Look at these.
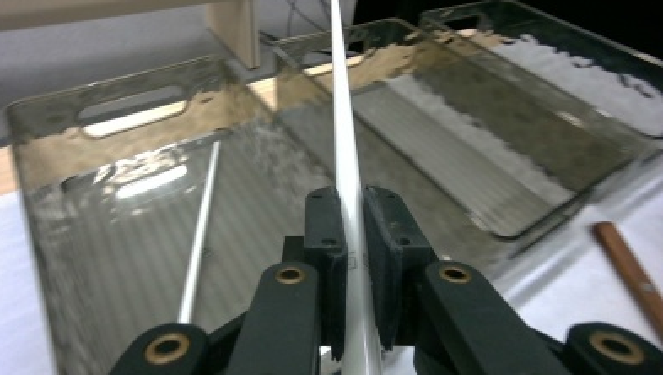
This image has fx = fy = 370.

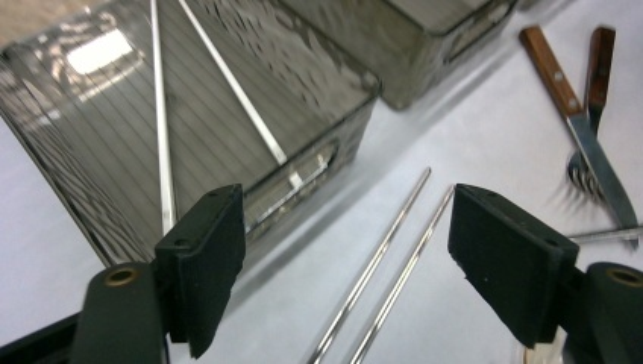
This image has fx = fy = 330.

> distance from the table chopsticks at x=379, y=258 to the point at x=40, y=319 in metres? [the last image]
Approximately 0.201 m.
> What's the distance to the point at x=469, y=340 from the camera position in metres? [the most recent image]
Approximately 0.196 m.
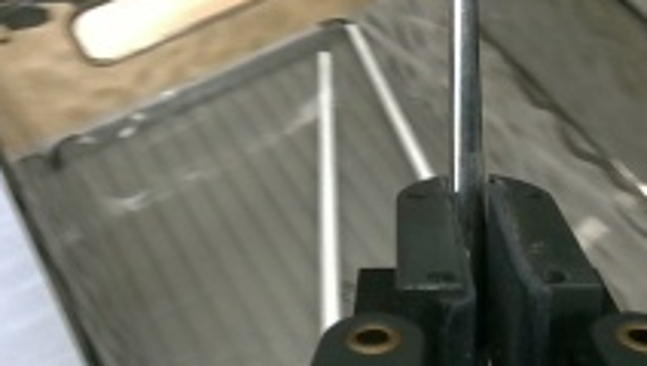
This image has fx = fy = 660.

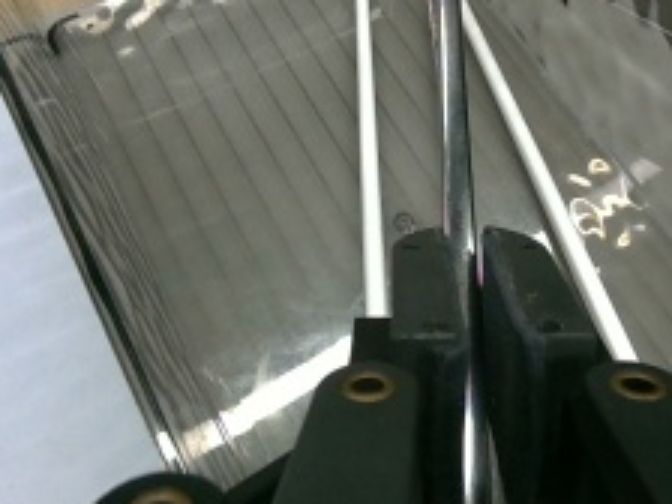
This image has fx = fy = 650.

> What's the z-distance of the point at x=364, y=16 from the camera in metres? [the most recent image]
Approximately 0.235 m.
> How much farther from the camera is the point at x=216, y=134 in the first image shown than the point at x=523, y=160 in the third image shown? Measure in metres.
0.076 m.
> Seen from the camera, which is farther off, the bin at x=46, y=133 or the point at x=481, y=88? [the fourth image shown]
The point at x=481, y=88.
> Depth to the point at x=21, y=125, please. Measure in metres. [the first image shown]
Approximately 0.248 m.
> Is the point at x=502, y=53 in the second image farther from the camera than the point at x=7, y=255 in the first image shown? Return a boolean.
True
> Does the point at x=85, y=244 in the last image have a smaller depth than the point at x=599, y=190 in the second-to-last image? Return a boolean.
True
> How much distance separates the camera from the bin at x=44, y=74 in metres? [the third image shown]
Approximately 0.280 m.
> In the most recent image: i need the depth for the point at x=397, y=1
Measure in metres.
Approximately 0.239 m.
